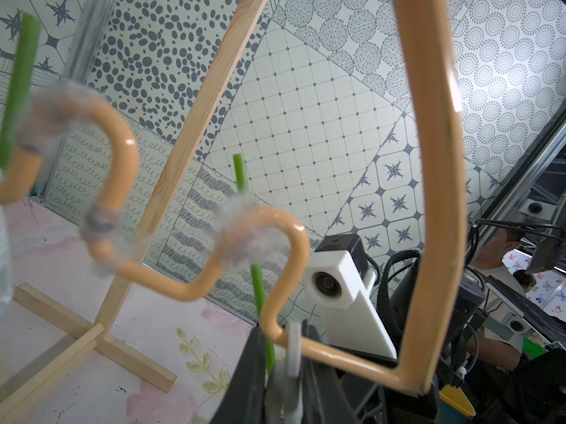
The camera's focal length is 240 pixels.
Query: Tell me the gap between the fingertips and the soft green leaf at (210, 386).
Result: Approximately 42.0 centimeters.
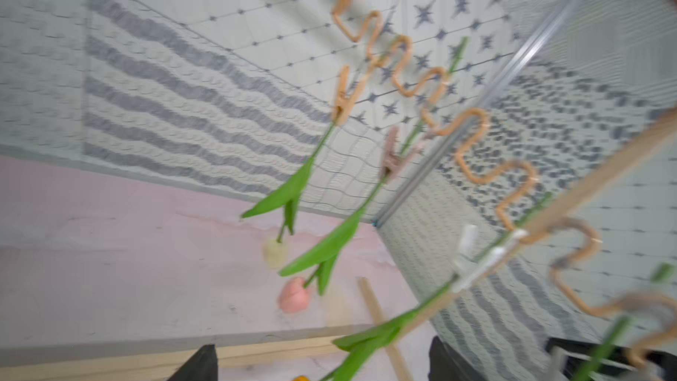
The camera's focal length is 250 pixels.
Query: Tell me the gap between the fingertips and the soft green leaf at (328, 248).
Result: Approximately 11.4 centimeters.
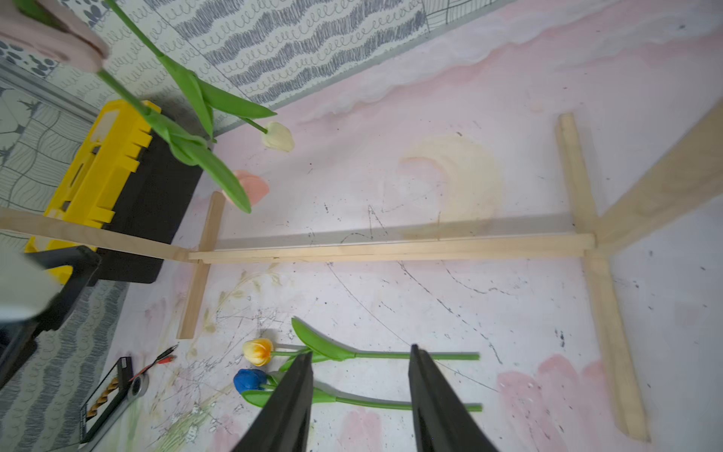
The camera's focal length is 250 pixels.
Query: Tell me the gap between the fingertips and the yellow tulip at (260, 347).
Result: Approximately 31.6 centimeters.
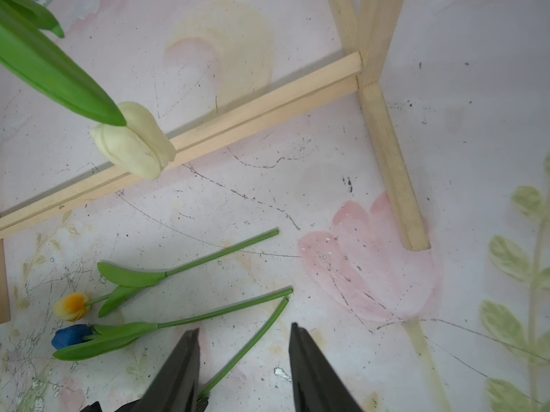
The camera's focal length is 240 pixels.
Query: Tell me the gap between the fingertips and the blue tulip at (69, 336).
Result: Approximately 30.6 centimeters.
